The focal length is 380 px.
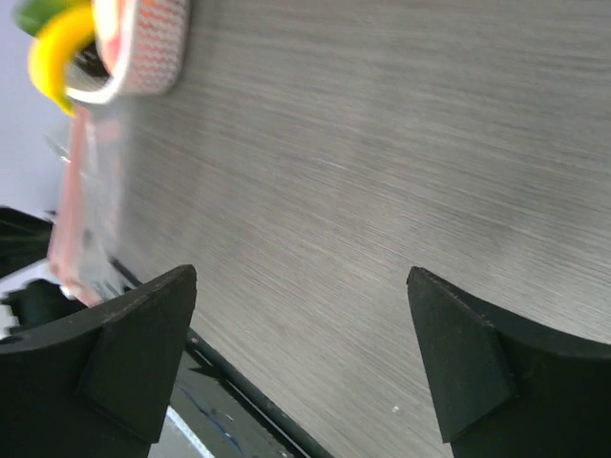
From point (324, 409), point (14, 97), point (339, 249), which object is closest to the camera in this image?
point (339, 249)

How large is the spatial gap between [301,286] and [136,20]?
0.33 metres

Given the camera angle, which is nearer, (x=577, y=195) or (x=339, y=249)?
(x=577, y=195)

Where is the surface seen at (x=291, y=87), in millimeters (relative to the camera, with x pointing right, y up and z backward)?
(-15, 142, -375)

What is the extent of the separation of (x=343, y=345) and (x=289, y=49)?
300 millimetres

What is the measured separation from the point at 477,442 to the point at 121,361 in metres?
0.09

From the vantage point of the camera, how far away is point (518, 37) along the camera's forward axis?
25.5cm

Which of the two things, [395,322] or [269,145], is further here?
[269,145]

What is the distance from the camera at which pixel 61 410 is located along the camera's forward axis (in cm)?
6.8

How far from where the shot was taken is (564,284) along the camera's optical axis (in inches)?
9.89

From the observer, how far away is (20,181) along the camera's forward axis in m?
0.75

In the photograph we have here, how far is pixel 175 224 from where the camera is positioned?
1.705 ft

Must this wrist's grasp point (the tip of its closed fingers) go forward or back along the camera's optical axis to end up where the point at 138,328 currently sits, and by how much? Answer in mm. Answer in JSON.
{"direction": "back", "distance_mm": 51}

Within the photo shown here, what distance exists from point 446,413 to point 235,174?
37.0 centimetres

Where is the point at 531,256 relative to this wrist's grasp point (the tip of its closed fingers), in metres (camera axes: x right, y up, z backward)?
(0.161, -0.002, -0.112)

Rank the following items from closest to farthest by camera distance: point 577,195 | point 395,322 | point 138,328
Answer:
1. point 138,328
2. point 577,195
3. point 395,322

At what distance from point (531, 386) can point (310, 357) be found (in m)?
0.34

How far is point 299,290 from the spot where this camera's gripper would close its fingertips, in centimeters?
24.8

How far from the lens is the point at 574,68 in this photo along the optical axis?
0.24m

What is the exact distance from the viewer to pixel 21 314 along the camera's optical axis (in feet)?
1.73

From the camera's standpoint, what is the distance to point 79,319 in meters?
0.09

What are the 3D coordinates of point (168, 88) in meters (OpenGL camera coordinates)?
(-0.183, 0.186, -0.492)

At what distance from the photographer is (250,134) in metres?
0.41

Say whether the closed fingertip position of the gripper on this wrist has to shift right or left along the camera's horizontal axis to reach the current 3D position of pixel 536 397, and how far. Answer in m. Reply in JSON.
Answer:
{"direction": "right", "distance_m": 0.043}

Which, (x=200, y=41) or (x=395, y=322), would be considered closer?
(x=395, y=322)

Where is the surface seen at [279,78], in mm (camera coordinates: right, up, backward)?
(-29, 155, -385)
